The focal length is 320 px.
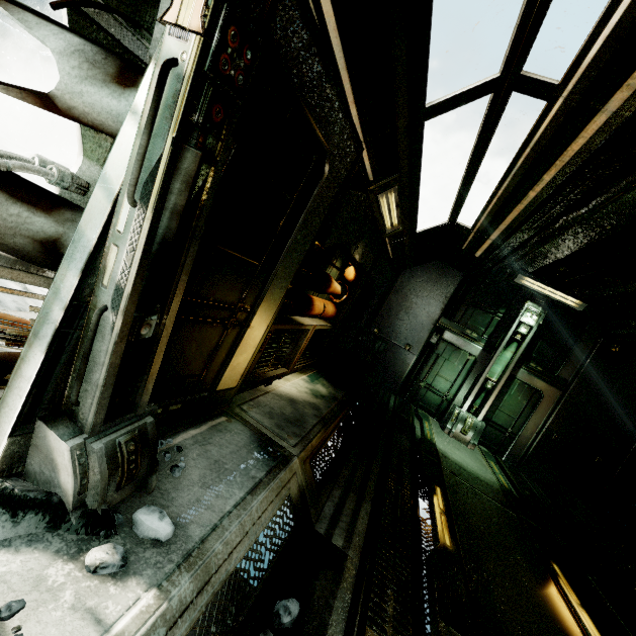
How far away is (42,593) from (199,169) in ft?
5.62

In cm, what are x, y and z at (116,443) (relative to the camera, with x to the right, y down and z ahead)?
(-96, 60, 156)

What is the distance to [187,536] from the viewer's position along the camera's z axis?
5.58 ft

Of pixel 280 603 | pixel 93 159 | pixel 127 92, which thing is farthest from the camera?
pixel 280 603

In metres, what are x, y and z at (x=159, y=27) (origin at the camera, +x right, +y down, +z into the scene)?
(-0.71, -1.30, 1.44)

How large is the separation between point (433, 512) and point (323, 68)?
4837mm

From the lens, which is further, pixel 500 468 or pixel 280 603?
pixel 500 468

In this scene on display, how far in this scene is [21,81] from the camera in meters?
33.3

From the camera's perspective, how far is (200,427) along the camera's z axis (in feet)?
8.62

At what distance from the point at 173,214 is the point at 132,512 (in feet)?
4.94

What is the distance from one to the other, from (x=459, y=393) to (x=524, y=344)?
2.13 metres

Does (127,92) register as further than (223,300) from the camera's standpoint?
No

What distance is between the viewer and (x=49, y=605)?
1.19 meters

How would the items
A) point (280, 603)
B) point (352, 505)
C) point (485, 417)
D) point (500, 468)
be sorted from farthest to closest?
point (485, 417) > point (500, 468) > point (352, 505) > point (280, 603)

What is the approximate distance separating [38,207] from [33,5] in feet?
225

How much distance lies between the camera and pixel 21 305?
339 cm

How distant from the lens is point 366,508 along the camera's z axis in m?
3.56

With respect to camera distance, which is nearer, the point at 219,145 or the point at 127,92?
the point at 219,145

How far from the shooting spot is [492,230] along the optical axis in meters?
5.42

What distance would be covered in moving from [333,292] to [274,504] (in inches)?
117

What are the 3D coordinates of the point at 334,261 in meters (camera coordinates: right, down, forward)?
(0.24, -0.84, 4.81)

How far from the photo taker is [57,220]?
5.04 ft

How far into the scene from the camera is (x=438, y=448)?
691 centimetres
